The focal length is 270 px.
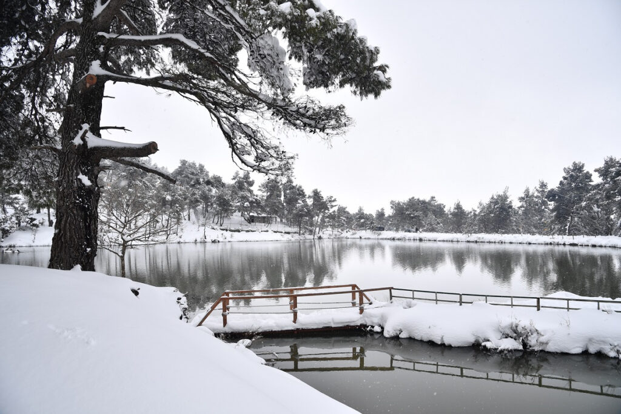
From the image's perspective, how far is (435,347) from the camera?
8.86 metres

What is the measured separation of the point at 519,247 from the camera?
43.2 m

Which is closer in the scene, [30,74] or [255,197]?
[30,74]

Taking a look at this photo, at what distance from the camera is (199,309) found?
523 inches

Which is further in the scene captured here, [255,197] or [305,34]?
[255,197]

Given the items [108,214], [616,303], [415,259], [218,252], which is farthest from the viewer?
[218,252]

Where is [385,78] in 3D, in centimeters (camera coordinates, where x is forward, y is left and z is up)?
(568, -157, 270)

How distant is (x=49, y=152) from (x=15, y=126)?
98cm

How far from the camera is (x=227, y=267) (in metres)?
25.6

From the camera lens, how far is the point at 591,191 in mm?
47312

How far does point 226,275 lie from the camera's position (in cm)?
2183

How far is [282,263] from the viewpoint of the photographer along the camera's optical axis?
28344mm

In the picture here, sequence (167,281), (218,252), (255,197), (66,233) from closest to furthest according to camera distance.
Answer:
(66,233), (167,281), (218,252), (255,197)

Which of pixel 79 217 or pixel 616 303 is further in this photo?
pixel 616 303

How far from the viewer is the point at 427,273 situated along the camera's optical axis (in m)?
22.5

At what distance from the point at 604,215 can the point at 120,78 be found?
62.9 meters

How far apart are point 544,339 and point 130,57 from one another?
47.6 ft

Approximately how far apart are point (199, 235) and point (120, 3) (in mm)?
58586

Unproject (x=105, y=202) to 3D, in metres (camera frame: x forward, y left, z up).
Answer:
(15.59, 11.85, 0.24)

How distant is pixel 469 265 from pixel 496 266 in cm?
216

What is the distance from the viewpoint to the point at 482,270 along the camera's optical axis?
23156 mm

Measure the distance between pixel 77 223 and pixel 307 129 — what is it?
4.41 meters

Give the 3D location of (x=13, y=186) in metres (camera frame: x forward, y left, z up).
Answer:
(7.82, 8.59, 0.58)
